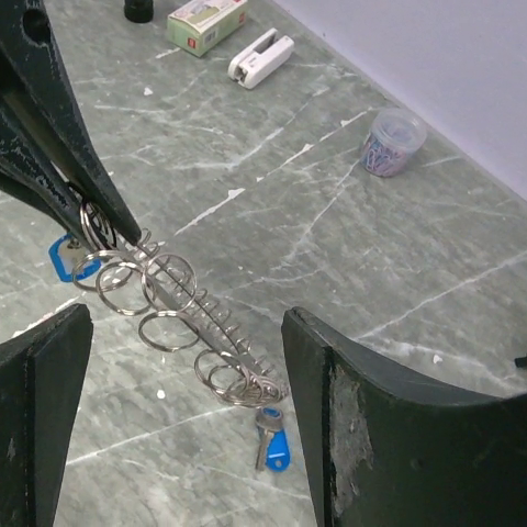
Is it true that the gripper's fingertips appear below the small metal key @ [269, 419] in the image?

no

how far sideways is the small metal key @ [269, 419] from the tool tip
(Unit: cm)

right 5.9

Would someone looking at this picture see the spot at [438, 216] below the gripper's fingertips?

no

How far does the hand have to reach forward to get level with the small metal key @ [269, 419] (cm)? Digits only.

4.6

